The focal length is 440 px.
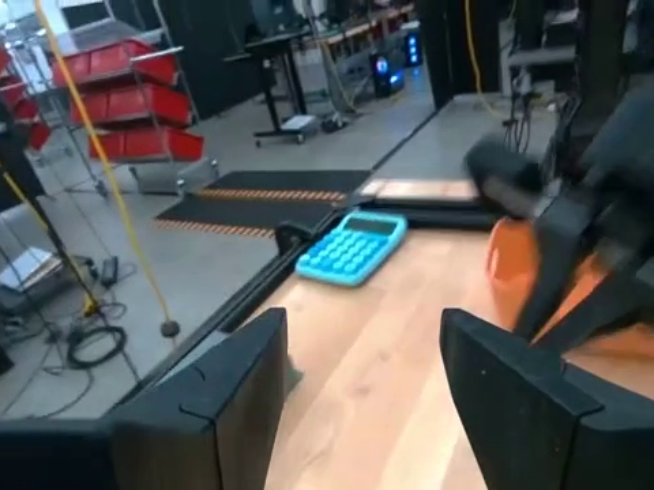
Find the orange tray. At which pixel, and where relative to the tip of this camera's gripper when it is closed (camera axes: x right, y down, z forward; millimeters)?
(511, 266), offset (200, 4, 392)

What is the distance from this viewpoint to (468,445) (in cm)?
36.1

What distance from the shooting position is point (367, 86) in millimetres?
5425

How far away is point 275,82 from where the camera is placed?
516.5 cm

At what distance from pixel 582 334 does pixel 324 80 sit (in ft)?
17.188

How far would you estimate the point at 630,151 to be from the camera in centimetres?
18.1

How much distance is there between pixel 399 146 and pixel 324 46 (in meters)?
1.744

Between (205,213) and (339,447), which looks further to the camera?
(205,213)

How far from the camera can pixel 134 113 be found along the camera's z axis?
3681 millimetres

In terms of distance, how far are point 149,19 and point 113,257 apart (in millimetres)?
2400

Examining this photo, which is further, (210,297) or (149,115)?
(149,115)

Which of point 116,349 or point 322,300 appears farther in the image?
point 116,349

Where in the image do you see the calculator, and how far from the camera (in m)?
(352, 248), 0.638 m

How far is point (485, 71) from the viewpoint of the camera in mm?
4243

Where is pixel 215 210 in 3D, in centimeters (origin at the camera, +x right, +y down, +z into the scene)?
(-85.3, -26.6, 341.6)

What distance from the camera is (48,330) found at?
2.351 m

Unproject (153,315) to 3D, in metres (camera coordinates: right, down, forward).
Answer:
(-0.904, 0.366, 2.304)

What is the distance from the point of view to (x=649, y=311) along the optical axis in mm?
199

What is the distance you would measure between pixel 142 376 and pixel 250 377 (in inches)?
80.36
